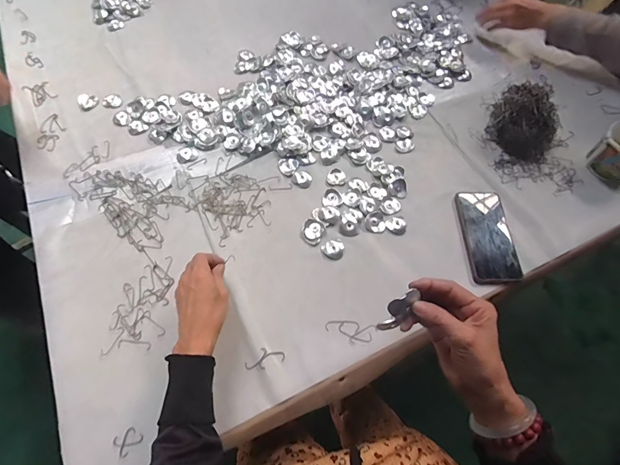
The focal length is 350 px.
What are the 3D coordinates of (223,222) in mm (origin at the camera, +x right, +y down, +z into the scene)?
(-147, -17, 602)

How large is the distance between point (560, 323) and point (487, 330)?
1.28 metres

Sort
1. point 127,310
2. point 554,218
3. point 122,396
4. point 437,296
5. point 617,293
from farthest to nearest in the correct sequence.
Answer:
point 617,293 → point 554,218 → point 127,310 → point 122,396 → point 437,296

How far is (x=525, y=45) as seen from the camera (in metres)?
0.83

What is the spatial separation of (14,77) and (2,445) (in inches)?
49.04

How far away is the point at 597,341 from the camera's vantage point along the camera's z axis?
1.29 m

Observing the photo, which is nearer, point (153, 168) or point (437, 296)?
point (437, 296)

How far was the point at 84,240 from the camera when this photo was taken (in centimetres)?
57.7

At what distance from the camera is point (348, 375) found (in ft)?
1.65

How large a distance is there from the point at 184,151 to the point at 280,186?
0.20 meters

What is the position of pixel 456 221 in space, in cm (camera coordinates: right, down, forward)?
(25.9, -2.0, 62.3)

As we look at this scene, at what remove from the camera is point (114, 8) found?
2.783 ft

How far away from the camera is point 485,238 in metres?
0.59

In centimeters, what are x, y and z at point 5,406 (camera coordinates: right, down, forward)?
(-109.7, 62.8, 127.5)

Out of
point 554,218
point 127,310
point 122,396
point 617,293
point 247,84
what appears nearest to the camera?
point 122,396

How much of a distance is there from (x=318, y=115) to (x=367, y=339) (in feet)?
1.45

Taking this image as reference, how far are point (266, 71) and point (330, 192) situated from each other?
1.080 ft

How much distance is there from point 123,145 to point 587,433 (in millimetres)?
1643

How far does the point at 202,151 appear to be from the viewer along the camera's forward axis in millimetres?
671

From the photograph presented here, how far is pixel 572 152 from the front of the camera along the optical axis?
0.70 meters

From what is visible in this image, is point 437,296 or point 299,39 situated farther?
point 299,39

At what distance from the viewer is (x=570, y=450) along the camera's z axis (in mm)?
1206
